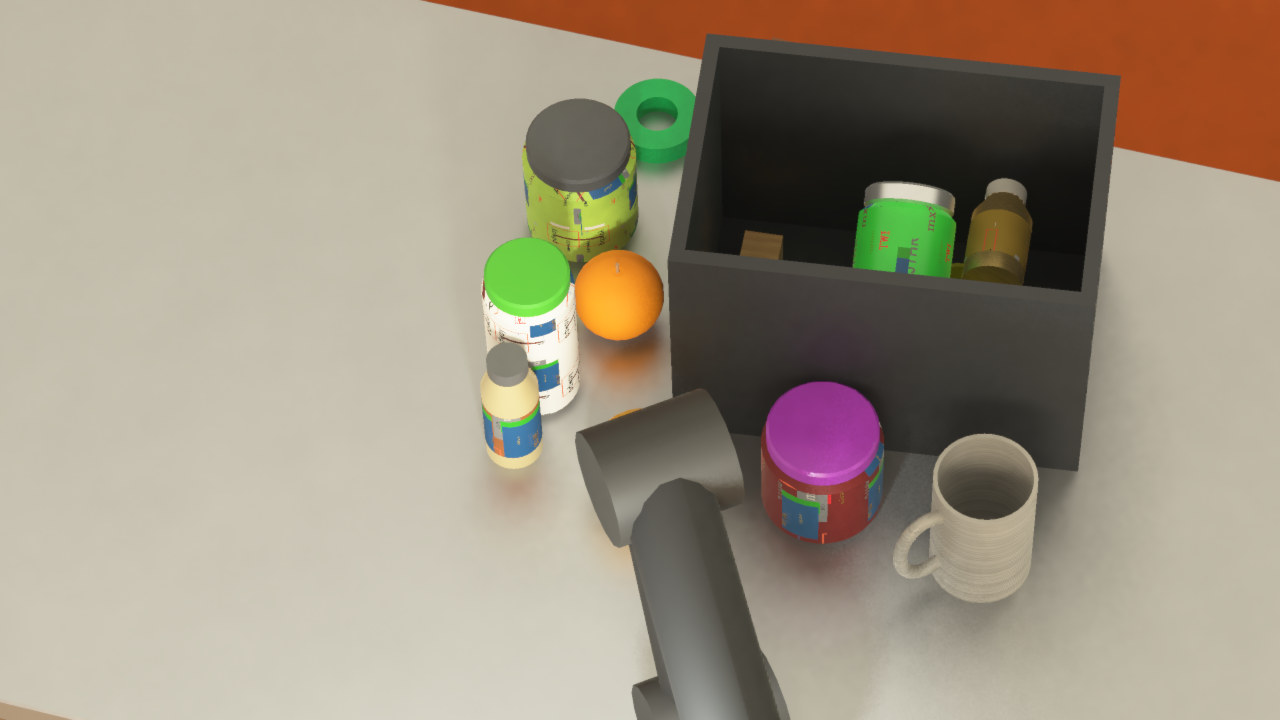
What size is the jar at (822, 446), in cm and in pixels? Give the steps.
True size ~ 11.9 cm
Endpoints: (822, 381), (822, 542)
Size in pixels = 542 - 381 = 161 px
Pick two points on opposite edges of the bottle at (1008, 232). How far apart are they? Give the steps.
True size ~ 4.4 cm
Endpoints: (970, 226), (1030, 236)
Size in pixels = sqrt((1030 - 970)**2 + (236 - 226)**2) = 61 px
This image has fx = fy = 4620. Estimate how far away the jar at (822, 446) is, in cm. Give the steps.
Distance from the camera = focal length * true size / size in pixels = 4620 * 11.9 / 161 = 341.5 cm
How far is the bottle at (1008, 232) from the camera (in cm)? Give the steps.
Distance from the camera = focal length * true size / size in pixels = 4620 * 4.4 / 61 = 333.2 cm
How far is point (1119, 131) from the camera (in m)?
4.033
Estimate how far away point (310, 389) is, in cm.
344.4
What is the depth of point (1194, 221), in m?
3.506
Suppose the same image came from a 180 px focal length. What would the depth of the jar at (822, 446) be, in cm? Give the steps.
Distance from the camera = focal length * true size / size in pixels = 180 * 11.9 / 161 = 13.3 cm
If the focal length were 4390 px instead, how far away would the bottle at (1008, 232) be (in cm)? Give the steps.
Distance from the camera = focal length * true size / size in pixels = 4390 * 4.4 / 61 = 316.7 cm
